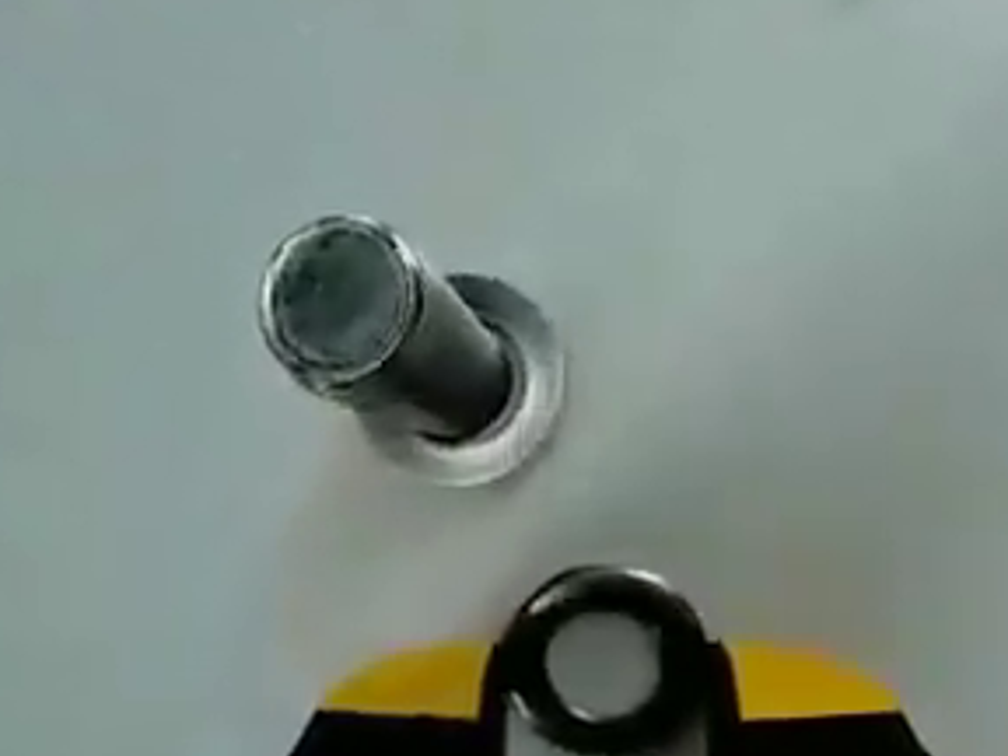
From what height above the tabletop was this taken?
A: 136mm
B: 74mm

A

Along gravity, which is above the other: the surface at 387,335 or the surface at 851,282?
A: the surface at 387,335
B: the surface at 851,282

A

